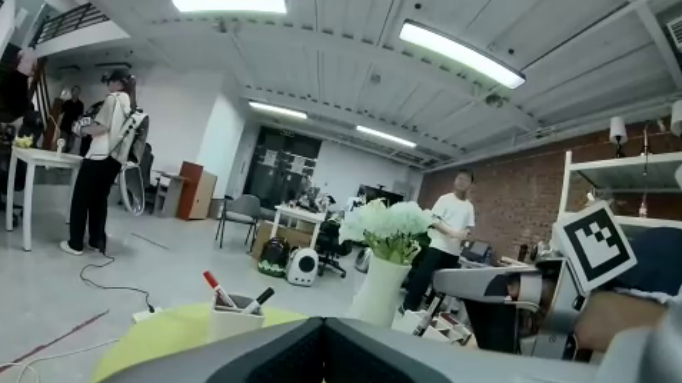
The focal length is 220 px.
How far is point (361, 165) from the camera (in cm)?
461.1
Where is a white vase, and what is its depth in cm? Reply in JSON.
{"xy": [376, 299], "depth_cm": 34.7}
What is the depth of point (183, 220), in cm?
326.2
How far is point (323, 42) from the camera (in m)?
2.071
